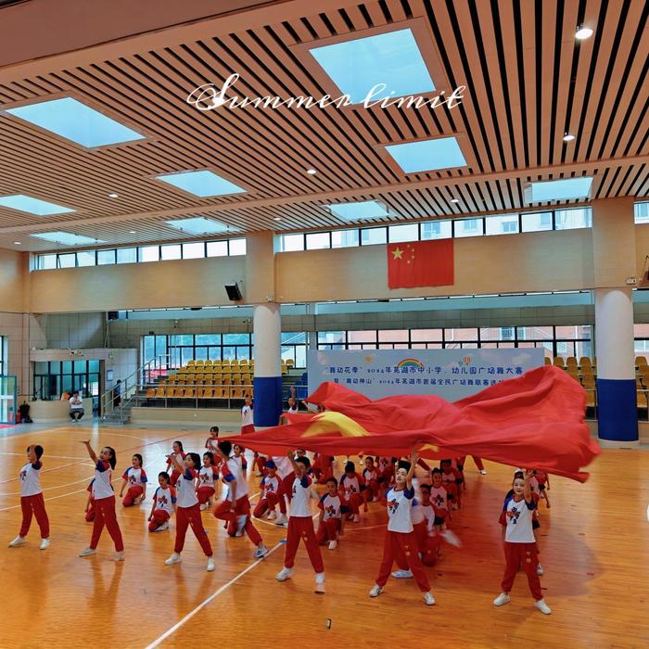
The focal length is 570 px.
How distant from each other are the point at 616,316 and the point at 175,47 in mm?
13806

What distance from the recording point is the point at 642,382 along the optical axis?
18.5 m

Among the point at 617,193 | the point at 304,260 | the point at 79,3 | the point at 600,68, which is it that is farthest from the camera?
the point at 304,260

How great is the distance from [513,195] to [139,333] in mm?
18807

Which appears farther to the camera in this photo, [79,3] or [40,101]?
[40,101]

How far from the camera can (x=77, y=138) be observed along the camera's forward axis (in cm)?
1064

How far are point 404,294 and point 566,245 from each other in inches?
201

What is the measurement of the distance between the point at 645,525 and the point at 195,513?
734cm

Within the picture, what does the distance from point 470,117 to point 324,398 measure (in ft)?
20.5

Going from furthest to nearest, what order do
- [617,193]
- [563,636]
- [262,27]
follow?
[617,193] → [262,27] → [563,636]

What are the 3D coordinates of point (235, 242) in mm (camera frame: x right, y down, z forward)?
(-3501, -3211, 22188)

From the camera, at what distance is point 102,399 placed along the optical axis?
84.8ft

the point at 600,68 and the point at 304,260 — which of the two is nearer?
the point at 600,68

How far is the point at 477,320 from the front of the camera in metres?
21.8

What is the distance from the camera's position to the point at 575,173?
13.5 meters

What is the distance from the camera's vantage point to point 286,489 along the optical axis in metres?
8.20

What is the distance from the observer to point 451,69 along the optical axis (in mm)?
8250

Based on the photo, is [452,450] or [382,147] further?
[382,147]

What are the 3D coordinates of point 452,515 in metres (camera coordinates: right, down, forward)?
(2.30, 3.43, 10.17)

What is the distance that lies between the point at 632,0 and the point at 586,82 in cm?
202

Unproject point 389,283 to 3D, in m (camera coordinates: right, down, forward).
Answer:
(2.17, -1.37, 18.81)

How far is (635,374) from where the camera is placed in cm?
1727

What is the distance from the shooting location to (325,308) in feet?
78.1
